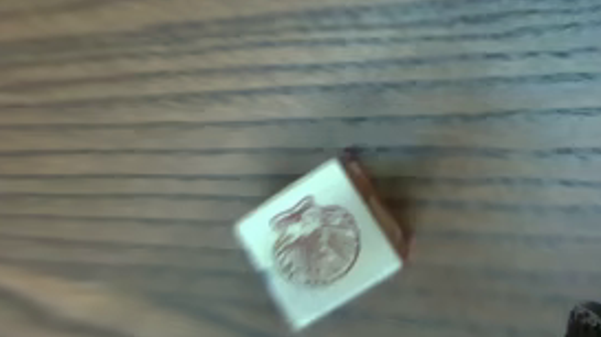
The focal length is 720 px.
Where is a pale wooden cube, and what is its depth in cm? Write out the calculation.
Location: (322, 238)
Edge pixels: (264, 278), (380, 205)
Size in the image = sqrt((380 - 264)^2 + (278 - 205)^2) = 137 px
Actual size: about 3.2 cm
Distance = focal length * actual size / size in the image = 720 * 3.2 / 137 = 16.8 cm
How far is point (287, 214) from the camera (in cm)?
16.9
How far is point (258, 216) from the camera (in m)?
0.17
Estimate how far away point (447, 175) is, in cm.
19.0
